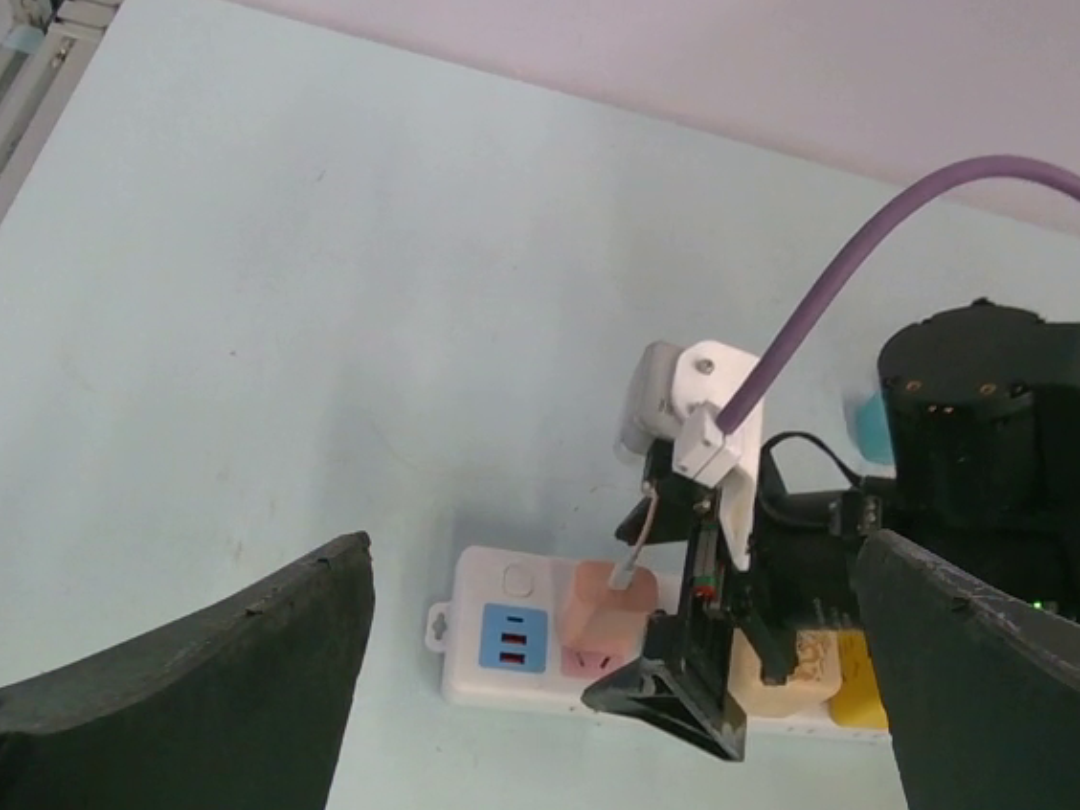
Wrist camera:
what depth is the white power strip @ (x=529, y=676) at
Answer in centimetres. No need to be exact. approximately 42 cm
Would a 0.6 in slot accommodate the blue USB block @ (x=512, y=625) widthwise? no
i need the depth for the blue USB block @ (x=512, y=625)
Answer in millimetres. approximately 427 mm
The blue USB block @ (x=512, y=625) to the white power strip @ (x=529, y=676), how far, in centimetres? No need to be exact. approximately 3 cm
